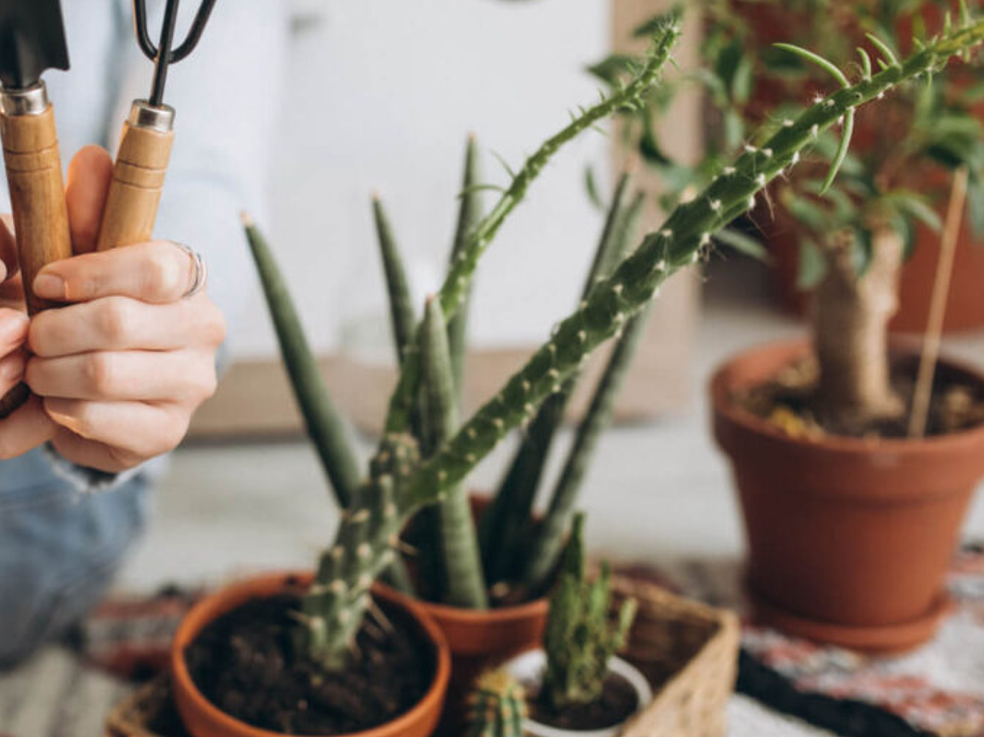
In this picture, how far from the camera is the terracotta pot near (852, 513)? Roughly is fine. -> 89 centimeters
